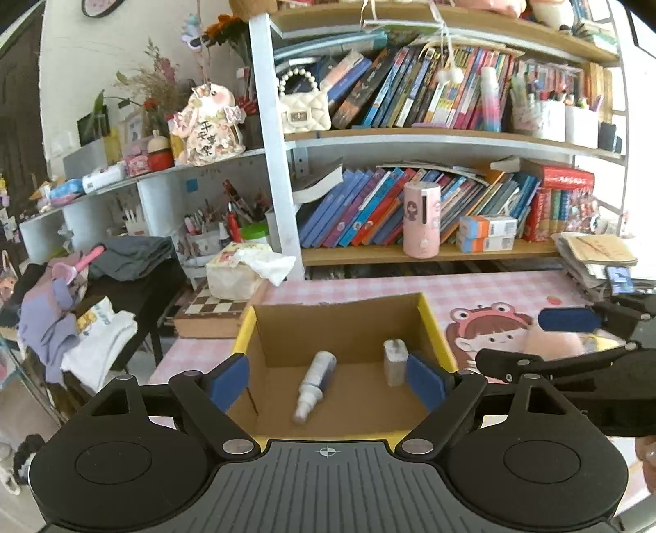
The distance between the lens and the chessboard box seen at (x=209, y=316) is 53 centimetres.
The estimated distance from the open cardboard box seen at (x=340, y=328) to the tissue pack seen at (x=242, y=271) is 21 centimetres.
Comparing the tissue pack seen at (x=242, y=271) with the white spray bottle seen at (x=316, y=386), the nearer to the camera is the white spray bottle.
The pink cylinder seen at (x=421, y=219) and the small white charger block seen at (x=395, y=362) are 36 centimetres apart.
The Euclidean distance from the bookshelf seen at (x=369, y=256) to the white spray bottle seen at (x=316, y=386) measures 40 centimetres.
